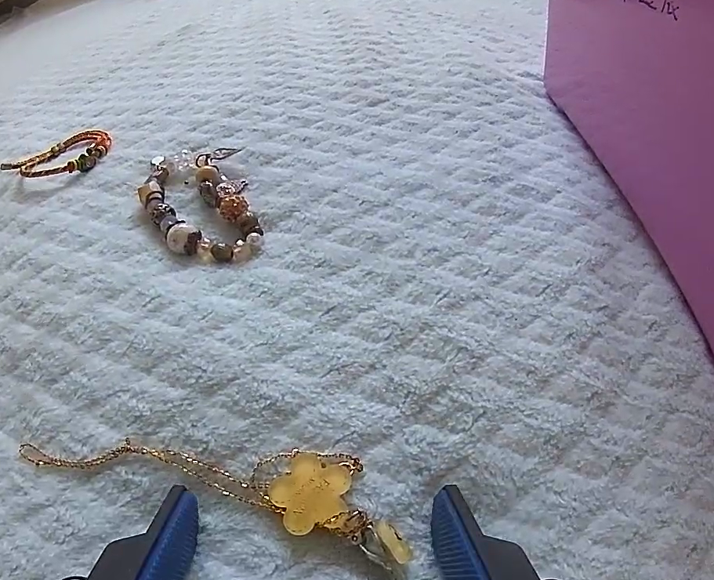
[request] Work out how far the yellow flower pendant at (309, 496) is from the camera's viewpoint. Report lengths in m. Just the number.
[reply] 0.106
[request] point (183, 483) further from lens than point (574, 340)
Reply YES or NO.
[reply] NO.
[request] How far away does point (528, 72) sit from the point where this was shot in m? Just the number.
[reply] 0.308
